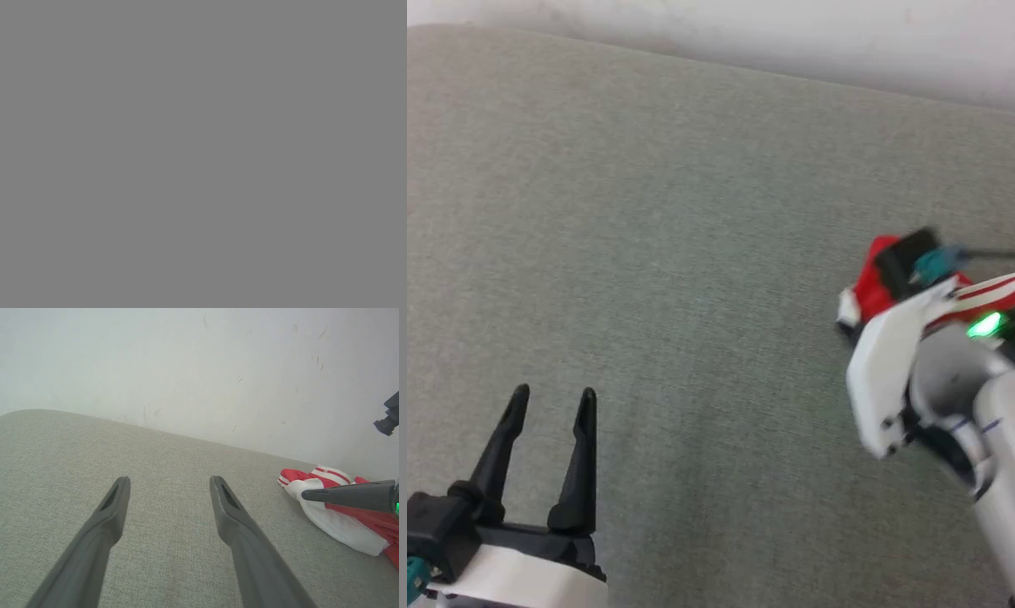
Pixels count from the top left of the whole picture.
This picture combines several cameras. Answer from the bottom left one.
Input: Could you work out the distance between the pale wall at 161,362 and the spot at pixel 71,409 (inches)? Format: JSON
Output: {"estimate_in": 12.3}
Input: Could you estimate how far the pale wall at 161,362 is from the camera (inches)? Format: JSON
Output: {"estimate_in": 19.9}
Input: Which object, the spot at pixel 393,530 or the spot at pixel 71,409, has more distance to the camera? Format: JSON
Output: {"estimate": "spot at pixel 71,409"}
Input: What is the distance between the spot at pixel 393,530 and the spot at pixel 103,526, measured point to point (inches)? Format: JSON
Output: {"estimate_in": 12.2}
Input: Has the spot at pixel 212,462 got more than 24 inches of space between it and the camera? Format: JSON
Output: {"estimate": false}
Input: I want to know how far the spot at pixel 205,480 is from the camera. Measure in inches. Format: JSON
Output: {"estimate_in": 12.2}
Input: Now find how far the spot at pixel 344,456 is from the spot at pixel 212,462. Measure in inches. Format: JSON
Output: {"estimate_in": 19.5}
Input: What's the camera depth reading for the spot at pixel 103,526 (inches)? Format: JSON
Output: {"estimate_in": 2.9}
